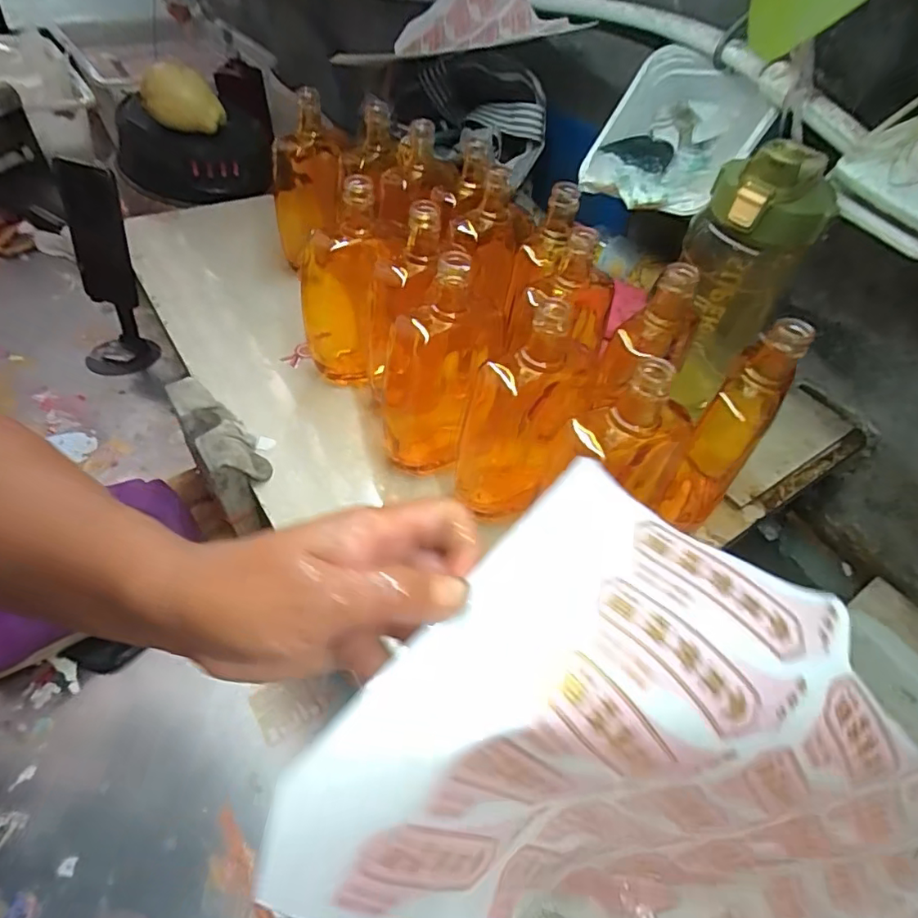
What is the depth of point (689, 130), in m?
0.513
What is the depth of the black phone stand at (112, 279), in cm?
67.6
